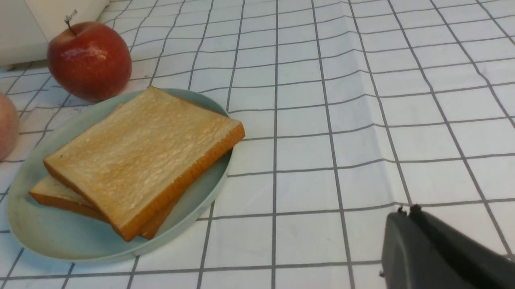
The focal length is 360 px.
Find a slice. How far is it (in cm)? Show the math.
Position in the image: (131, 163)
Endpoints: (87, 200), (194, 105)
Apparent span = √((194 - 87)² + (200 - 105)²) = 143 px
True span ≈ 11.1 cm
Distance = focal length · true span / apparent span = 360 · 11.1 / 143 = 27.9 cm
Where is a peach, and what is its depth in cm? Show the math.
Position in the image: (9, 119)
Endpoints: (9, 99), (9, 153)
Apparent span = 153 - 99 = 54 px
True span ≈ 5.2 cm
Distance = focal length · true span / apparent span = 360 · 5.2 / 54 = 34.7 cm
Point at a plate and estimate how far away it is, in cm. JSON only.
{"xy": [61, 235], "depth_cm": 27.3}
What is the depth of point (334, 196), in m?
0.264
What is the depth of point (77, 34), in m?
0.360
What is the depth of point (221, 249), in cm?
24.9
